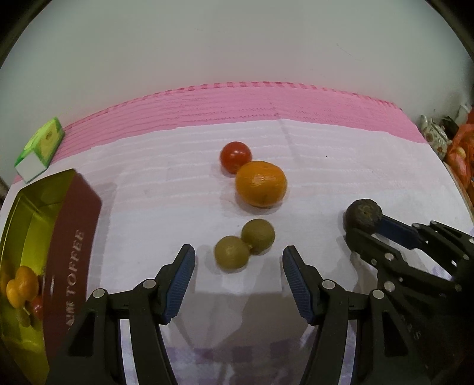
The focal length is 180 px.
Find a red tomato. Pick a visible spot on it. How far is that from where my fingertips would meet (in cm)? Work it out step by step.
Where the fingertips would meet: at (237, 248), depth ~ 13.1 cm
Red tomato: at (236, 154), depth ~ 16.0 cm
Forward = object depth - fingertip depth = 16.0 - 13.1 = 2.9 cm
Right of the fingertips ~ -0.1 cm
Down from the fingertips ~ -7.6 cm
Distance = sqrt(forward**2 + right**2 + down**2) = sqrt(2.9**2 + (-0.1)**2 + (-7.6)**2) = 8.1 cm
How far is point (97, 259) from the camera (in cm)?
12.4
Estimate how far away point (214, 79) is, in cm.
30.8
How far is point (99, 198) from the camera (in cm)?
15.9
